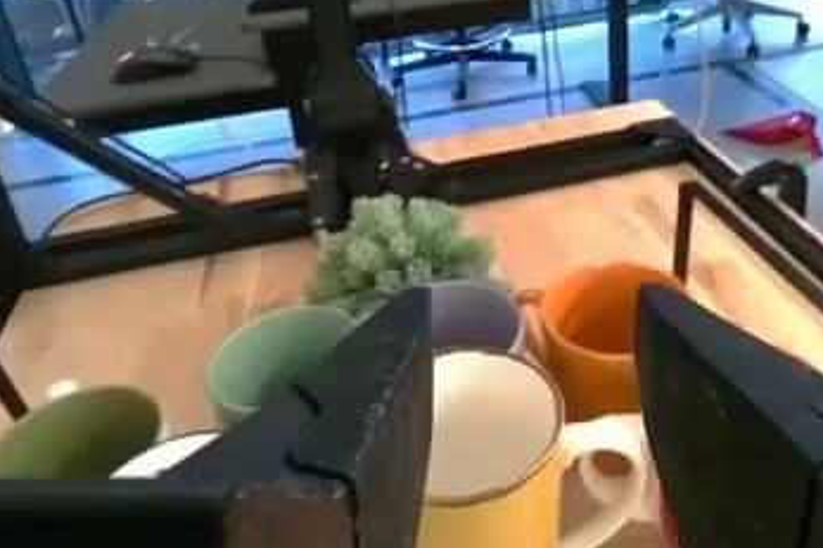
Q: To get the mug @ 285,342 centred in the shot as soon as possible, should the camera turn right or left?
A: left
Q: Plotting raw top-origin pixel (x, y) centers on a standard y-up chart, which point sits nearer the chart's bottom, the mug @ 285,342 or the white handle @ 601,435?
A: the mug
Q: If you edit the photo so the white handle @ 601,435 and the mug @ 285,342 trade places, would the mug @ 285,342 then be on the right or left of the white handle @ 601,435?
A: right
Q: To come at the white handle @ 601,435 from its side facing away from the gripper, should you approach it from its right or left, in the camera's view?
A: right
